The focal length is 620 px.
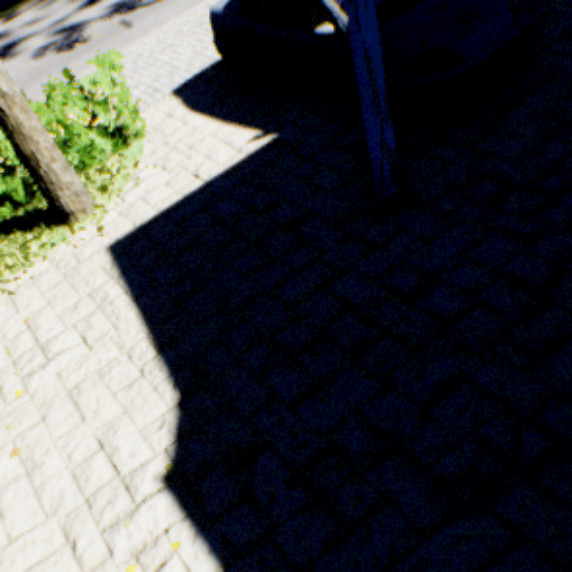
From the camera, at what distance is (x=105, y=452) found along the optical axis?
560 centimetres

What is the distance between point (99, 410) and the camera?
6042 mm

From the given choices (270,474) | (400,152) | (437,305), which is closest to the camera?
(270,474)

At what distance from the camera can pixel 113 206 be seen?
29.8ft

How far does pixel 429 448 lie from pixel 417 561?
916 millimetres

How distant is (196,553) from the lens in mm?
4629

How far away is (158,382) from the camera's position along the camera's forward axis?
6.14 meters

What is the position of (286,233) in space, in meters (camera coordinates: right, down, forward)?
(-0.04, -0.58, 7.47)

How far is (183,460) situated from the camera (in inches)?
210

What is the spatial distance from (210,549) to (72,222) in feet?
19.4

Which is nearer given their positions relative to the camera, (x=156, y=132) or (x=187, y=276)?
(x=187, y=276)

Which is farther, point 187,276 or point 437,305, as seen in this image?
point 187,276

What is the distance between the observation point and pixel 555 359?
17.3 feet

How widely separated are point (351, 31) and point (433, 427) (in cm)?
373

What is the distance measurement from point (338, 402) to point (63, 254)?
4.93 m

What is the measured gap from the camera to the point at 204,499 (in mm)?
4987

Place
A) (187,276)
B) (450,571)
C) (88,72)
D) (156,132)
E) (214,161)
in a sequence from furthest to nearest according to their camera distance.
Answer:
(88,72)
(156,132)
(214,161)
(187,276)
(450,571)

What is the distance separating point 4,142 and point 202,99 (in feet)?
11.3

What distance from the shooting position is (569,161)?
7.12 m

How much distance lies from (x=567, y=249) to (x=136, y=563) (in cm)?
472

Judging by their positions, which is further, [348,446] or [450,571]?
[348,446]

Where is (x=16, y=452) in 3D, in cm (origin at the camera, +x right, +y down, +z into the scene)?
(-275, 170, 586)

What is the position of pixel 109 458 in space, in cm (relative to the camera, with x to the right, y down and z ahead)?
(-167, 163, 554)
